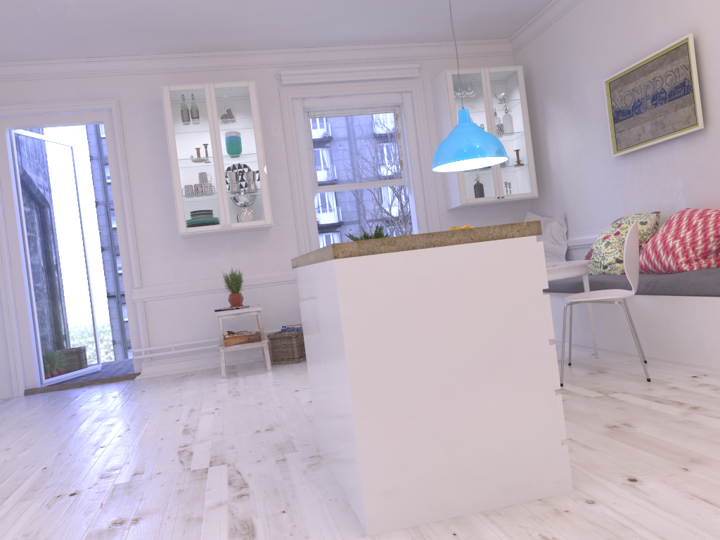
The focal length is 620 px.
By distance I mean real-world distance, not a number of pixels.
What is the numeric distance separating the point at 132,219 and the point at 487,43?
3.95m

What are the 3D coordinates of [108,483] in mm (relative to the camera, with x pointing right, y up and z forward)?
(-1046, -888, 2595)

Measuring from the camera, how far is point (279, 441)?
2.92 m

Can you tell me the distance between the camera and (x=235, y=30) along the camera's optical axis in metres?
5.40

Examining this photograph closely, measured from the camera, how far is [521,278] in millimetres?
1897

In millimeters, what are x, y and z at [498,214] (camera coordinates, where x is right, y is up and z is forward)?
(1443, 574, 6480)

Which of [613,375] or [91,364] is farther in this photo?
[91,364]

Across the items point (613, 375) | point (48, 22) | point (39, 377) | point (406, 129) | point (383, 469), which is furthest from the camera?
point (406, 129)

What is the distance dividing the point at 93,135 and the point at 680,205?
760 cm

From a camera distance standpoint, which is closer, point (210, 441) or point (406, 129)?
point (210, 441)

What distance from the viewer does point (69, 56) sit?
5.53 meters

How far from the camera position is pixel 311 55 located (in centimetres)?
608

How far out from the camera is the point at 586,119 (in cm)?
542

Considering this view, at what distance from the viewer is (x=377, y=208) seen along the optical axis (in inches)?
380

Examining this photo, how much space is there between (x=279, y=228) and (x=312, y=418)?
300cm

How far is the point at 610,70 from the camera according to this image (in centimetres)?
503

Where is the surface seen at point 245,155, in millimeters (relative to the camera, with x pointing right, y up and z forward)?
(-1018, 1025, 5557)

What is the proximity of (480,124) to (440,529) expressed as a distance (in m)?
4.87

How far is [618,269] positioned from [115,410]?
365 centimetres

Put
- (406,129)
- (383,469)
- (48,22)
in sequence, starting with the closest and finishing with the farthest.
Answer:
1. (383,469)
2. (48,22)
3. (406,129)

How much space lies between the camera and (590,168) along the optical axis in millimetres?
5463

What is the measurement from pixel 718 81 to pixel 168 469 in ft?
13.0

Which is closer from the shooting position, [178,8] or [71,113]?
[178,8]
